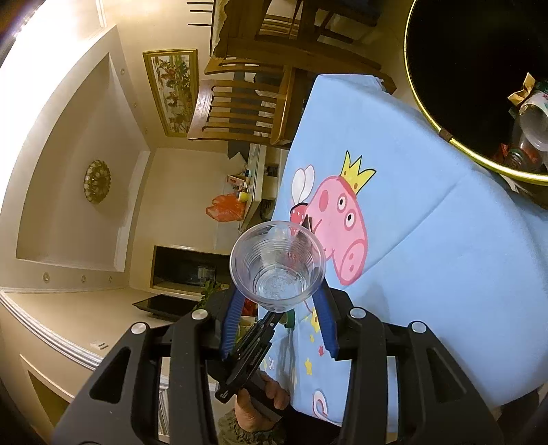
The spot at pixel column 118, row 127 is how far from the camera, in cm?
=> Estimated at 226.3cm.
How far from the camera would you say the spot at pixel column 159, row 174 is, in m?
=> Roughly 3.457m.
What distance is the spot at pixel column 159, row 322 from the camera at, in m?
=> It's about 1.491m away.
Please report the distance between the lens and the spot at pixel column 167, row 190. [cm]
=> Roughly 343.6cm from the viewpoint.
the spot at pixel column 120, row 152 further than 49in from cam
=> Yes
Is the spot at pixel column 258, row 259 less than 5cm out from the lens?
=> No
